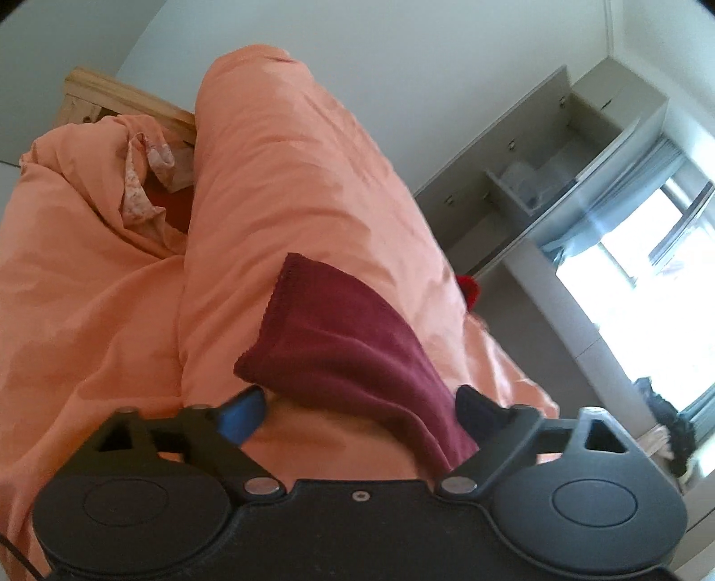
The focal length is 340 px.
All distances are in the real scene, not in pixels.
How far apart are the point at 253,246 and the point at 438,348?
0.275 m

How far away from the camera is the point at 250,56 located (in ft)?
1.567

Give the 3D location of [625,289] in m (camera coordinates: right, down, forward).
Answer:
(1.942, -0.045, 1.891)

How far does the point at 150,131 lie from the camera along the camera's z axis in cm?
32.8

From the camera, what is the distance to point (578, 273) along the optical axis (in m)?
2.112

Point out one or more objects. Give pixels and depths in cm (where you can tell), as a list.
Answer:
- stretched sleeve (344, 340)
- wooden headboard (124, 100): 28.2 cm
- duvet (88, 291): 21.6 cm

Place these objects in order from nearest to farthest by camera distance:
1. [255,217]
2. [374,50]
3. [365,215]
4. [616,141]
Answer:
1. [255,217]
2. [365,215]
3. [374,50]
4. [616,141]

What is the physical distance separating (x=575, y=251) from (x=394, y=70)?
58.74 inches

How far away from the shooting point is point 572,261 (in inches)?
84.59

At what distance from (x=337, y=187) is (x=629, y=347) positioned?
2.598 metres

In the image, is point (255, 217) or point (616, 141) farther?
point (616, 141)

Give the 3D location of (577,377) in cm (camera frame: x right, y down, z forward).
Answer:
(146.9, 56.3, 185.3)

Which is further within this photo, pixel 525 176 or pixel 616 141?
pixel 525 176

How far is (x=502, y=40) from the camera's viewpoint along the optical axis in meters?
1.207

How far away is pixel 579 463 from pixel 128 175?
404mm

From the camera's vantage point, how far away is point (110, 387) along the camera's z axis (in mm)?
187

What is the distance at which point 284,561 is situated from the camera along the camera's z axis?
4.1cm

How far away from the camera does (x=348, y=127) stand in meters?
0.518
